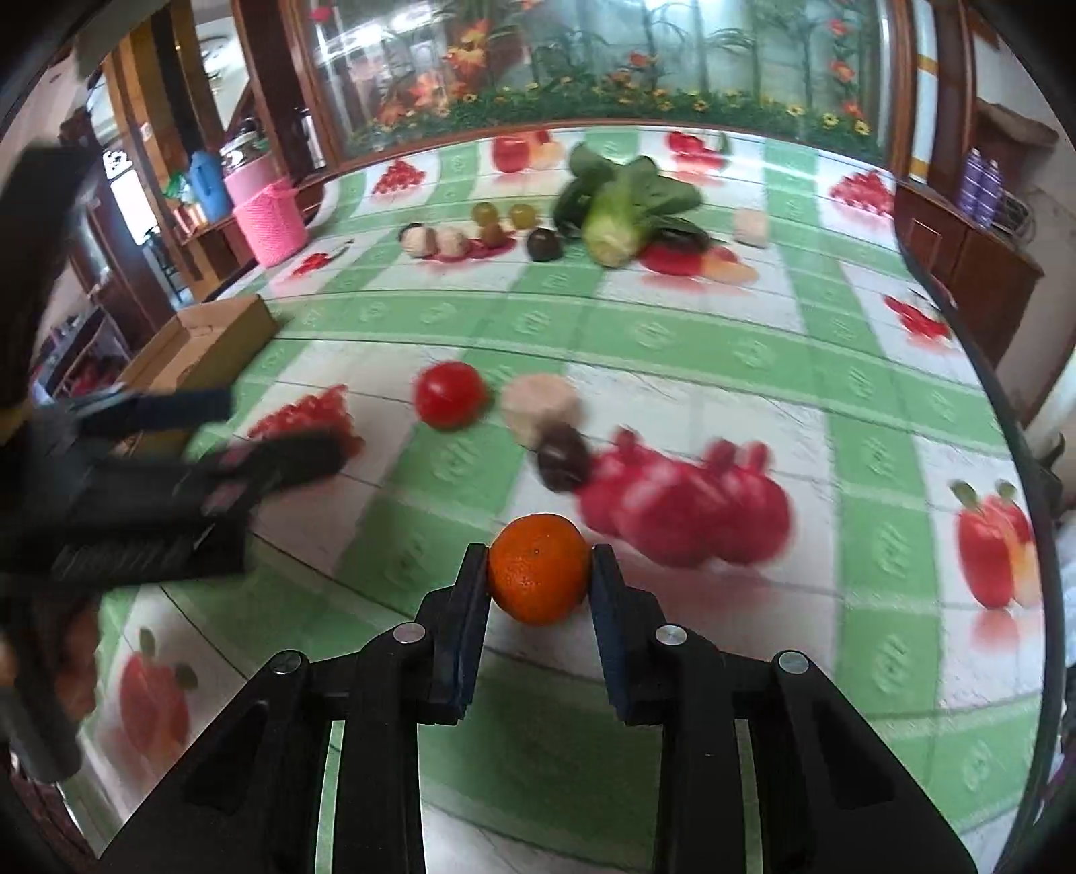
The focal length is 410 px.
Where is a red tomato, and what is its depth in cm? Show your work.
Location: (449, 395)
Edge pixels: (416, 412), (483, 379)
Span in the image = √((483 - 416)² + (412 - 379)²) = 75 px
Physical span ≈ 3.3 cm
Distance from the camera = focal length × physical span / span in the image = 410 × 3.3 / 75 = 18.0 cm
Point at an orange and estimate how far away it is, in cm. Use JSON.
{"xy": [539, 570], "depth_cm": 10.2}
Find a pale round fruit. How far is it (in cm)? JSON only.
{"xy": [542, 407], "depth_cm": 15.9}
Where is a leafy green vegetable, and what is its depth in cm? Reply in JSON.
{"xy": [626, 209], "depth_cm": 25.0}
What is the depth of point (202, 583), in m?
0.15
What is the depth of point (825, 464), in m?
0.15
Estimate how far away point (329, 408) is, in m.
0.21
